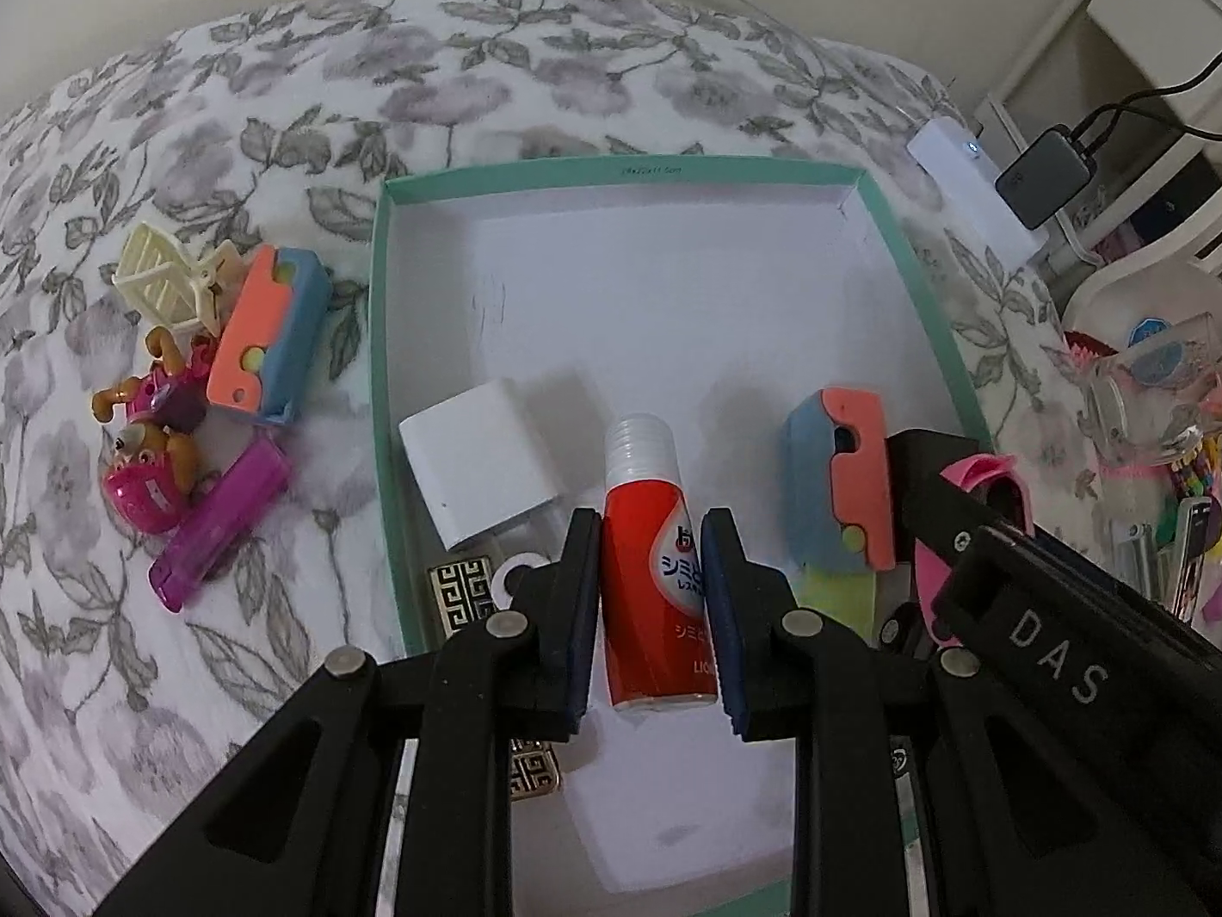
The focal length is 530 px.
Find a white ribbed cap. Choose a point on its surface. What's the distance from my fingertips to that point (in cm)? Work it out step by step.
Where the fingertips would meet: pixel (644, 527), depth ≈ 13.1 cm
White ribbed cap: pixel (640, 452), depth ≈ 13.0 cm
Ahead = object depth − fingertip depth = 13.0 − 13.1 = -0.1 cm
Right of the fingertips ≈ -0.1 cm
Down from the fingertips ≈ -1.9 cm
Distance = √(ahead² + right² + down²) = √((-0.1)² + (-0.1)² + (-1.9)²) = 1.9 cm
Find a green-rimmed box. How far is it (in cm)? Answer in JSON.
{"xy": [788, 219], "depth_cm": 25.3}
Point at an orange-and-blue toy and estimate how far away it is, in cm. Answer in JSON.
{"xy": [268, 343], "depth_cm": 15.9}
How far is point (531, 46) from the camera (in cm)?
27.4
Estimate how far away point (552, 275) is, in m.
0.212
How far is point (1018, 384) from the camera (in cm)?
25.5
